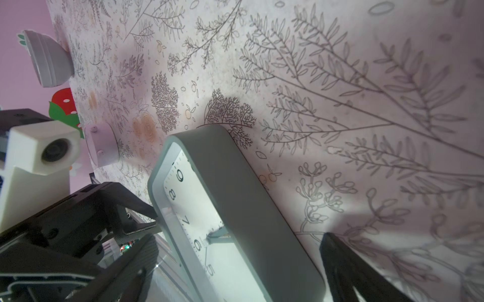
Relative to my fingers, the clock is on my right.
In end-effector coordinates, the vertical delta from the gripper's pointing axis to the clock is 0.6 inches down.
